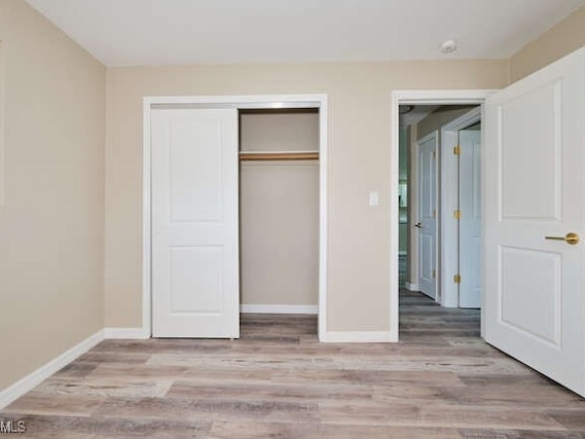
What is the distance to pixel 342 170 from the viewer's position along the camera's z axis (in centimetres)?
297

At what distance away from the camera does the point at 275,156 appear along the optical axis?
3754 mm

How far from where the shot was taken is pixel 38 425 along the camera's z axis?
5.75ft

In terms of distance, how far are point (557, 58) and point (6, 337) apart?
3851 mm

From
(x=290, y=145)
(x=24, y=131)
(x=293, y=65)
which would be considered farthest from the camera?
(x=290, y=145)

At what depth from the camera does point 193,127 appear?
3.00m

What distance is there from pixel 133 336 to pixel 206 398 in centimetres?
129

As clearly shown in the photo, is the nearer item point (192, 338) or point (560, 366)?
point (560, 366)

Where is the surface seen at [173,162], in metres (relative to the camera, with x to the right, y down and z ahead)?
(-1.02, -0.48, 3.00)

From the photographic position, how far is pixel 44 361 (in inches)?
88.1

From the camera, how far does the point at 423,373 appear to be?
2380 mm

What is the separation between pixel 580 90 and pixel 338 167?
158cm

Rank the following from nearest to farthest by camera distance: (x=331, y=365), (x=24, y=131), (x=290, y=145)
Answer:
(x=24, y=131)
(x=331, y=365)
(x=290, y=145)

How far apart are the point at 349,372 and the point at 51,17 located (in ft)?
9.96

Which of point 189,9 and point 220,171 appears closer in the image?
point 189,9

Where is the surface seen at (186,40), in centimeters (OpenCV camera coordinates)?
(-78, -131, 258)

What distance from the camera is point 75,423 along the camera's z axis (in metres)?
1.78

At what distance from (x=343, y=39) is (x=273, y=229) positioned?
2.03 metres

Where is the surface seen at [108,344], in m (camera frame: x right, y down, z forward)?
(-1.49, 1.02, 2.84)

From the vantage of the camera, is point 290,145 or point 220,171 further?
point 290,145

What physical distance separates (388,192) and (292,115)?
151 cm

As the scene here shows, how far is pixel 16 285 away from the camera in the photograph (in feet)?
6.60

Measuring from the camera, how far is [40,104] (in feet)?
7.23
